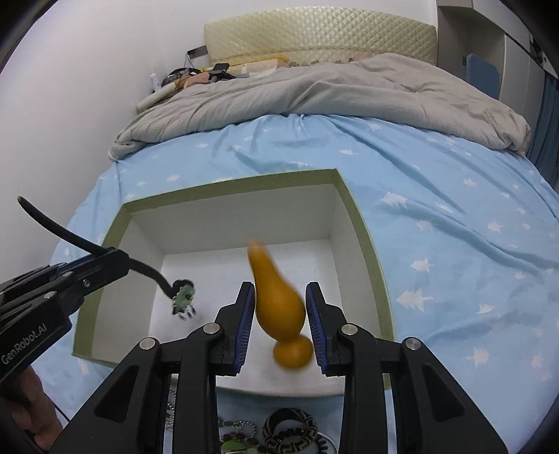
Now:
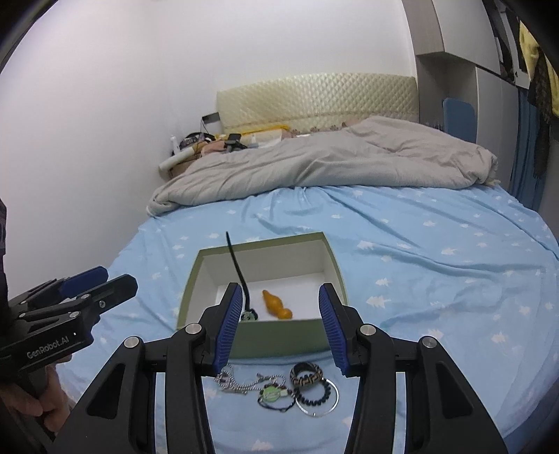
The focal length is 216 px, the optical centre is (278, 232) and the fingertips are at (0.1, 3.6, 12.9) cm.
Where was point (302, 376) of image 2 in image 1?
[283, 430]
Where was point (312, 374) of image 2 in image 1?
[299, 428]
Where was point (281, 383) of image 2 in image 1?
[250, 435]
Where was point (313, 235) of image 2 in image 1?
[319, 173]
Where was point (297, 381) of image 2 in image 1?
[273, 440]
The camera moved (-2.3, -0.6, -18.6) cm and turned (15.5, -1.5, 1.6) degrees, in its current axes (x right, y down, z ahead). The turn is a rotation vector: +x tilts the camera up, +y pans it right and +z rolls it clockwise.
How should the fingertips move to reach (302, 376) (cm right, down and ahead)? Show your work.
Same point in image 1: (283, 430)
Lens distortion: too large to triangulate
Depth by eye ≈ 27.3 cm
Right of the camera ≈ 3.7 cm
Down from the camera ≈ 21.8 cm
From the fingertips = (right, down, depth) - fingertips = (3.7, 21.8, 27.3) - (0.1, 3.6, 12.9) = (3.6, 18.2, 14.4) cm
Between the fingers? no
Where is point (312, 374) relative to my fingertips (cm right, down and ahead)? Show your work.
Same point in image 1: (299, 428)
Lens distortion: too large to triangulate
Depth by eye ≈ 26.1 cm
Right of the camera ≈ 4.9 cm
Down from the camera ≈ 20.5 cm
From the fingertips = (right, down, depth) - fingertips = (4.9, 20.5, 26.1) - (0.1, 3.6, 12.9) = (4.8, 16.9, 13.2) cm
Between the fingers? no
